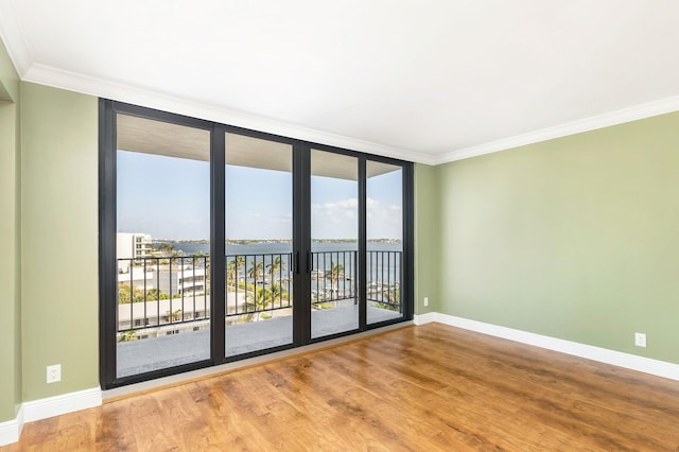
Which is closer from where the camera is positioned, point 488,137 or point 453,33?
point 453,33

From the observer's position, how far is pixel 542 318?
388 cm

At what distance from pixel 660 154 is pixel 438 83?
2275 mm

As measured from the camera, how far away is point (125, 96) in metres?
2.68

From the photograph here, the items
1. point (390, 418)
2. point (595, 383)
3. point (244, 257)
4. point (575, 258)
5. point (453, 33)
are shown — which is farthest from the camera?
point (244, 257)

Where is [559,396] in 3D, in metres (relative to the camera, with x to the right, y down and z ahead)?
(1.77, 1.37, 2.69)

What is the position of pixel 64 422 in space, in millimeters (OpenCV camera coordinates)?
(-1899, 1358, 2314)

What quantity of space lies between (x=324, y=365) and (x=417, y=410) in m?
1.16

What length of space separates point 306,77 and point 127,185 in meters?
2.34

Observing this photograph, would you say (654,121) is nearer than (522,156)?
Yes

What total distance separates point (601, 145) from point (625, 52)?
5.08 ft

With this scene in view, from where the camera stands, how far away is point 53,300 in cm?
241

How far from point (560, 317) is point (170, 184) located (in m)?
4.62

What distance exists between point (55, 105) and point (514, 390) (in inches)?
165

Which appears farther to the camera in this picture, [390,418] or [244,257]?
[244,257]

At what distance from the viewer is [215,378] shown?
3.07 meters

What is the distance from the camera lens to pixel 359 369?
10.7 ft

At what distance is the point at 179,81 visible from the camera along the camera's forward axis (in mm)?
2596

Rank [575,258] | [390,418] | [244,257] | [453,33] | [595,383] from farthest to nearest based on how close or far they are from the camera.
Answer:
[244,257] → [575,258] → [595,383] → [390,418] → [453,33]

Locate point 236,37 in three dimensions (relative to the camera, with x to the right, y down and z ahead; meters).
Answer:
(-0.63, -1.14, 2.04)

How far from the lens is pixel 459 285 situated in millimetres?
4805

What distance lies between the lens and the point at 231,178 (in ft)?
11.8

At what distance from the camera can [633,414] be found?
2.43 metres
